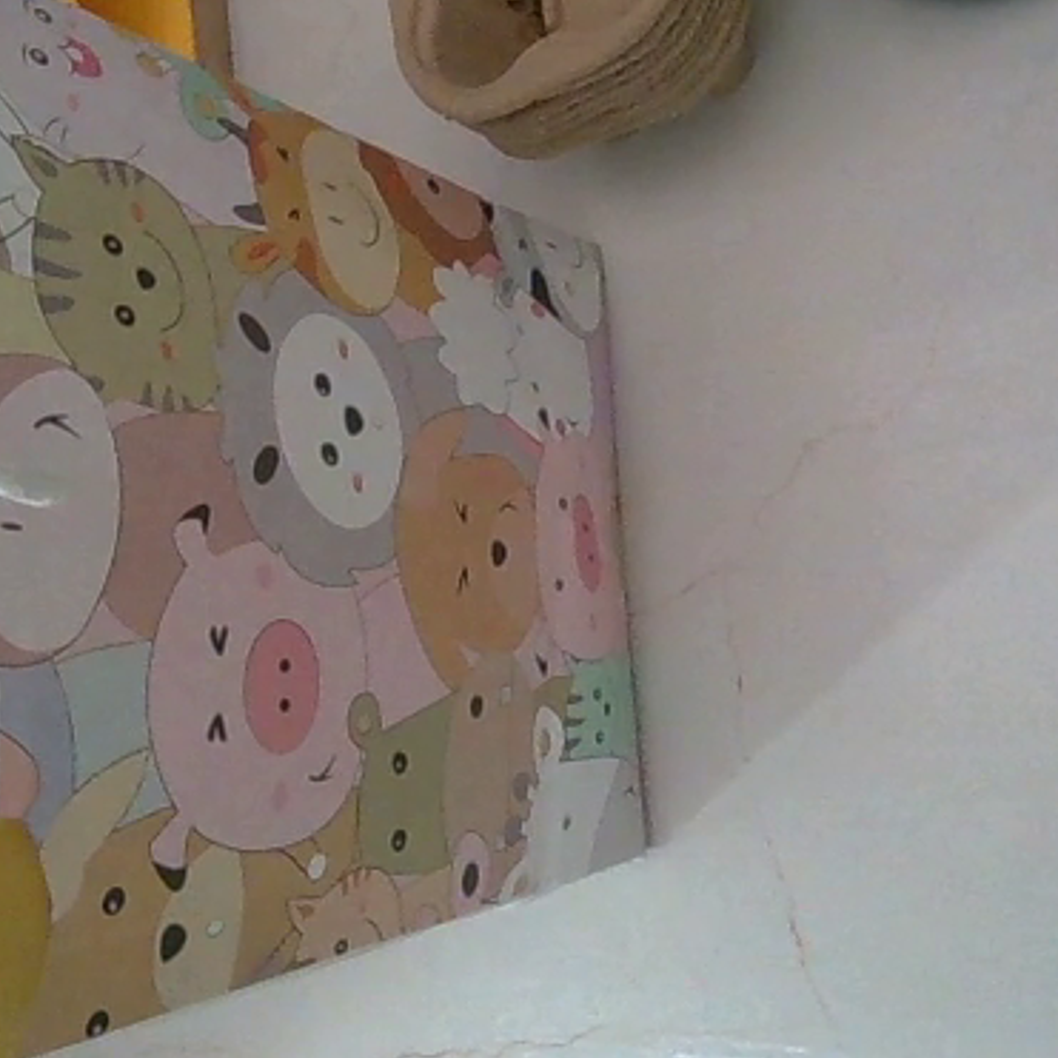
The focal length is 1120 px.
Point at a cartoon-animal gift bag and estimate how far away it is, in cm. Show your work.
Pixel: (152, 491)
Opposite edges: (162, 52), (162, 1010)
Size in the image = 1010 - 52 = 958 px
Actual size: about 18.2 cm
Depth = focal length * actual size / size in the image = 1120 * 18.2 / 958 = 21.3 cm
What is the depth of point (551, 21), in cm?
36.4
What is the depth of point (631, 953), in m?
0.362
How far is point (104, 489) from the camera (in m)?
0.186
